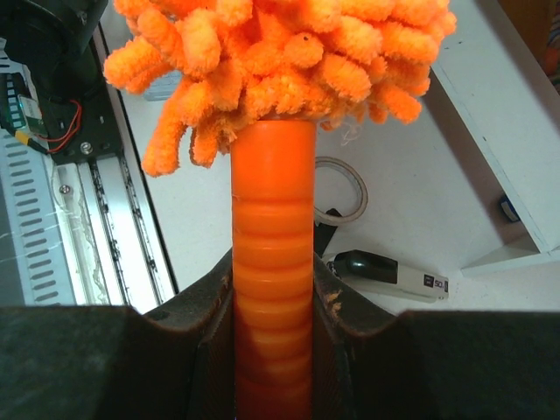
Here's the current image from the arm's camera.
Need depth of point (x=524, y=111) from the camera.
About 388 mm.

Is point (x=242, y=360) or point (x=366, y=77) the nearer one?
Point (x=366, y=77) is nearer the lens.

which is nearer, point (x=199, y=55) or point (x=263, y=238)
The closer one is point (x=199, y=55).

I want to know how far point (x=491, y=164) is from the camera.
Around 362 mm.

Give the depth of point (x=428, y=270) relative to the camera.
Roughly 436 mm from the viewpoint.

